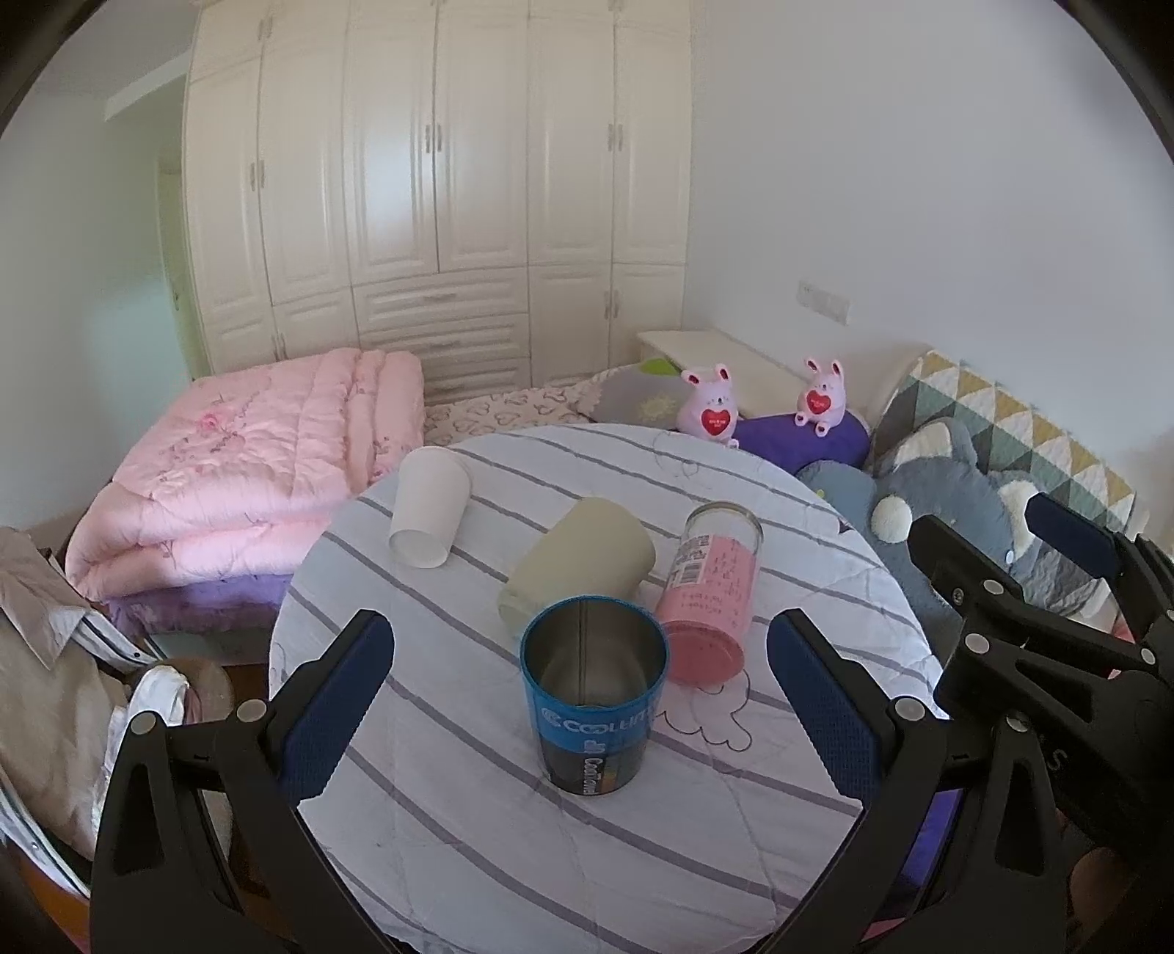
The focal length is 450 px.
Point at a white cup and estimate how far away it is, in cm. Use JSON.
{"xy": [430, 505], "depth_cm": 36.2}
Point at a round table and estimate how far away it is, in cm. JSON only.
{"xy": [514, 845], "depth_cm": 18.7}
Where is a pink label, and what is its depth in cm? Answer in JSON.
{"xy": [712, 595], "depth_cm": 26.6}
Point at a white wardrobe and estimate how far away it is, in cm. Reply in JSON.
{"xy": [441, 183], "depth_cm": 155.1}
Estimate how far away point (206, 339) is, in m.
1.521
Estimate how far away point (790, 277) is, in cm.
138.3
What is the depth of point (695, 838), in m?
0.188
